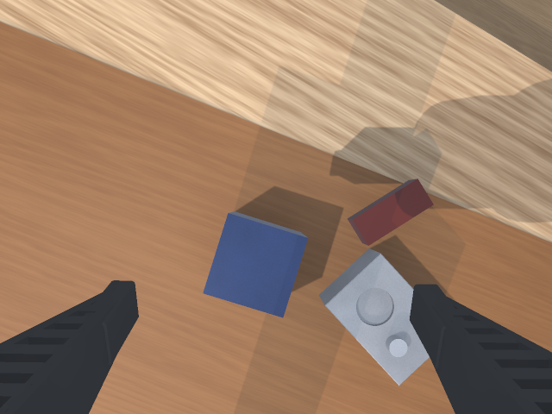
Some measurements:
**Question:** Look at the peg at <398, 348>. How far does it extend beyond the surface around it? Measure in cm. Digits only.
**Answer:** 0.8

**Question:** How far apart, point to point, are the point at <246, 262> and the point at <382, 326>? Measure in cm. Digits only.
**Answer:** 10.1

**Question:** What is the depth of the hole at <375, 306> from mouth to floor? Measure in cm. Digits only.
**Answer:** 0.3

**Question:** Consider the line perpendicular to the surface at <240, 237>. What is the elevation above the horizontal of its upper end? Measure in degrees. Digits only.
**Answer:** 90

